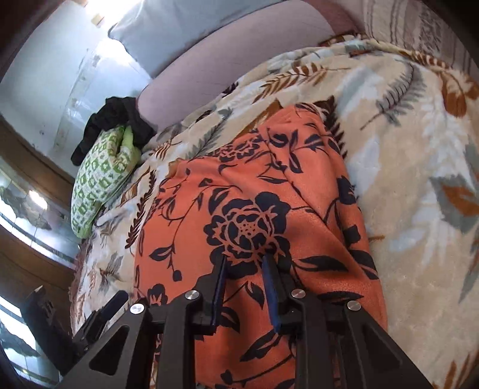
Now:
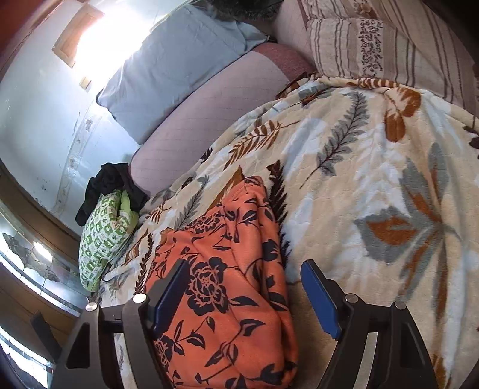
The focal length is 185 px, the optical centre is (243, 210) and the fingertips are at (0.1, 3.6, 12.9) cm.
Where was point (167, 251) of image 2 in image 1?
[176, 185]
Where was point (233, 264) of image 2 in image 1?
[301, 204]
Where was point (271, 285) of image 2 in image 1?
[356, 239]
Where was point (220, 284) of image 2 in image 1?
[276, 235]
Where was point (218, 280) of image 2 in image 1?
[273, 228]
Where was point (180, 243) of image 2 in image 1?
[197, 175]
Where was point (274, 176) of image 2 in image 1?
[327, 110]
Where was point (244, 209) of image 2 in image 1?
[305, 132]
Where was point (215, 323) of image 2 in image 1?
[264, 293]
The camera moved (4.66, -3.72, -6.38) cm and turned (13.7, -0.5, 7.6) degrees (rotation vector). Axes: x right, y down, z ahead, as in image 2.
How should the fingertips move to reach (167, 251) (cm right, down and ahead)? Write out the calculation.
In image 1: (176, 185)
Lens distortion: too large to triangulate
Depth by eye ≈ 31.3 cm
Right of the camera ≈ -13.9 cm
Down from the camera ≈ 7.4 cm
From the fingertips = (right, down, depth) - fingertips = (-13.9, 7.4, 31.3) - (0.1, 3.6, 12.9) = (-14.0, 3.8, 18.4) cm
Between the fingers? no
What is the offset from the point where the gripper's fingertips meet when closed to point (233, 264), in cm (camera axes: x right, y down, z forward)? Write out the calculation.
In image 1: (301, 204)
Lens distortion: small
With the camera's turn undone = (301, 204) rotated by (-13.7, 0.5, -7.6) degrees = (305, 241)
Parallax in x = 305 - 233 = 72 px
Pixels from centre = 305 - 243 = 62 px
Depth = (focal length × move right - pixels from centre × move ahead) / parallax = (185 × 4.66 - 62 × (-6.38)) / 72 = (862.1 - (-395.56)) / 72 = 1257.66 / 72 = 17.5 cm
Right of the camera ≈ -0.9 cm
Down from the camera ≈ 5.3 cm
From the fingertips = (right, down, depth) - fingertips = (-0.9, 5.3, 17.5) - (0.1, 3.6, 12.9) = (-1.0, 1.7, 4.6) cm
Between the fingers? no
